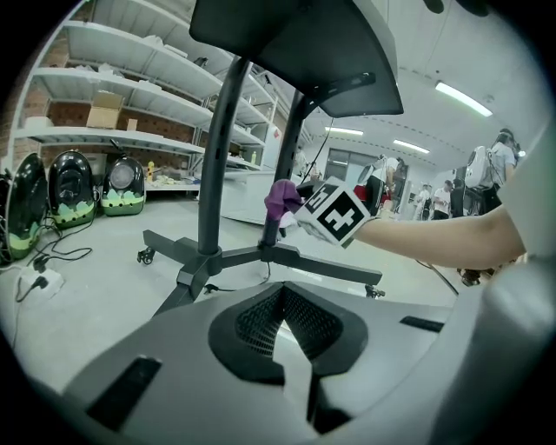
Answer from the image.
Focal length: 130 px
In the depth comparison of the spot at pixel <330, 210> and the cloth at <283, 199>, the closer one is the spot at pixel <330, 210>.
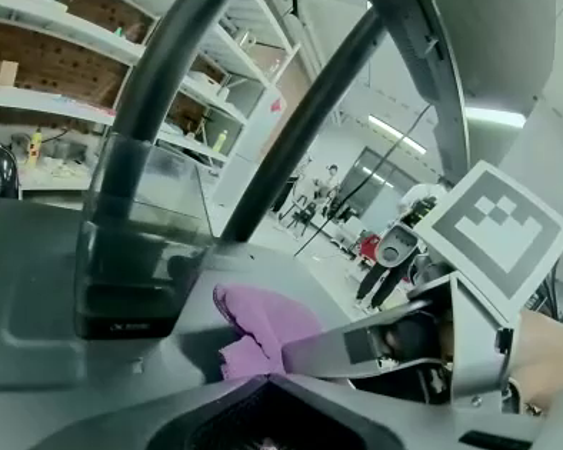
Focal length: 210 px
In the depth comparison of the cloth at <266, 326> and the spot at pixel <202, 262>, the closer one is the spot at pixel <202, 262>.
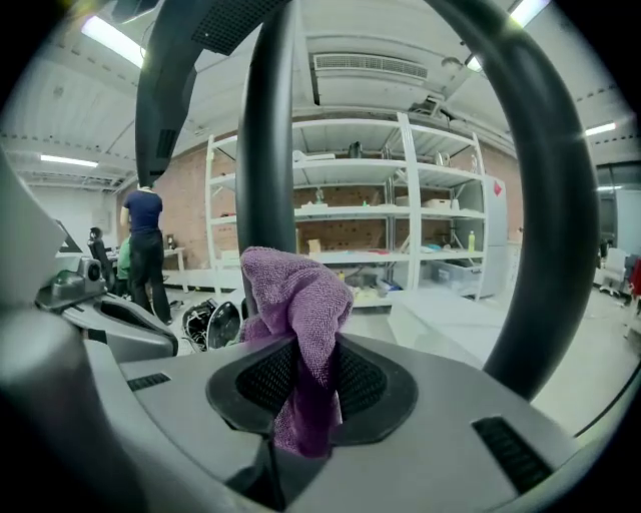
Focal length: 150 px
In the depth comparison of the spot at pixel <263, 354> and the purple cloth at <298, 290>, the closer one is the spot at pixel <263, 354>.
